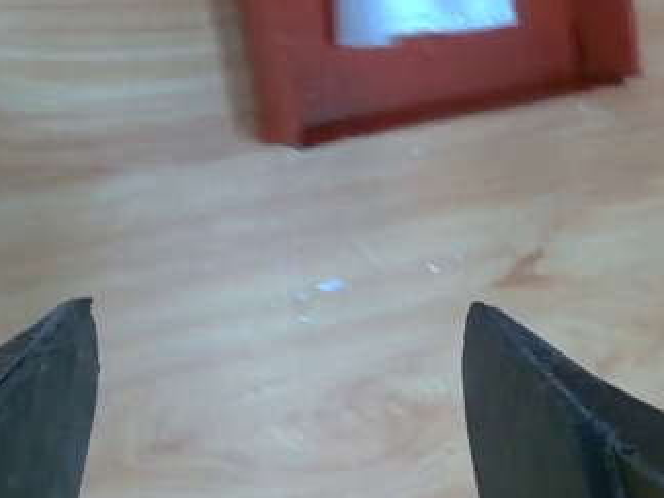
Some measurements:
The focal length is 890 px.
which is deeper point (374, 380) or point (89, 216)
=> Point (374, 380).
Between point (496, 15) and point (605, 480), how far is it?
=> 240 millimetres.
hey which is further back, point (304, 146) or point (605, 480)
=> Point (304, 146).
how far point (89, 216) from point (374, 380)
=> 110 millimetres.
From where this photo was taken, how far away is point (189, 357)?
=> 277 millimetres.
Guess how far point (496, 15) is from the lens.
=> 302 millimetres.
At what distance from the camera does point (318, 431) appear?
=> 297 millimetres.
